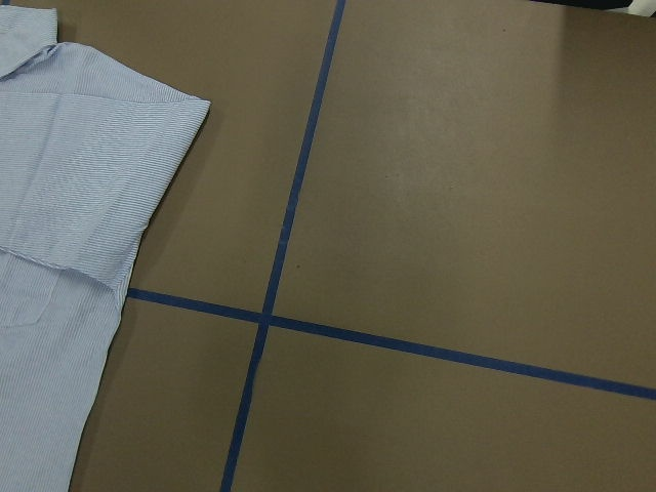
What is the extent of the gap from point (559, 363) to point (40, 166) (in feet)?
1.858

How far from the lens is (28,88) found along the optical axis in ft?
1.763

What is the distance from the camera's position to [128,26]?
55.1cm

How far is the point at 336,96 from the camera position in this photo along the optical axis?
1.692 ft

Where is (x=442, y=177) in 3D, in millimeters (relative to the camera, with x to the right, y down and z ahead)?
(116, -69, 488)

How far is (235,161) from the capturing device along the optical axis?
0.504 metres

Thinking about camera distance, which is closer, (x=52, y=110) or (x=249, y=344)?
(x=249, y=344)

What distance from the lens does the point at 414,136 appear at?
50.0 centimetres

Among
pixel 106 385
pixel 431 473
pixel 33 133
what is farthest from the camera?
pixel 33 133

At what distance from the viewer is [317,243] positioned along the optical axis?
478mm

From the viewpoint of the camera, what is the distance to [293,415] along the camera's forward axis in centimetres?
44.1

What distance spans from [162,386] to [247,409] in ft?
0.280

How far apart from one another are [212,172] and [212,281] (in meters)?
0.117

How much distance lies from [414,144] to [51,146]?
394mm

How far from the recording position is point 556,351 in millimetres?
443

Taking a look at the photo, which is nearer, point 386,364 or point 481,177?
point 386,364

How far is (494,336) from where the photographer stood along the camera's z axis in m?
0.449

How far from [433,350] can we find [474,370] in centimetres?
4.1

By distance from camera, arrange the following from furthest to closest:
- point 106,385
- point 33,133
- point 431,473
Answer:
point 33,133 > point 106,385 > point 431,473

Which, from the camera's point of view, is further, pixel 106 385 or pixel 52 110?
pixel 52 110

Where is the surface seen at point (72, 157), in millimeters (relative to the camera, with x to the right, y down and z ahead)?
(-279, -95, 514)

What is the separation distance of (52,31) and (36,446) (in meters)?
0.445

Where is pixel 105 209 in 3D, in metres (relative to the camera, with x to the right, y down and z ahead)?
(-0.229, -0.036, 0.485)
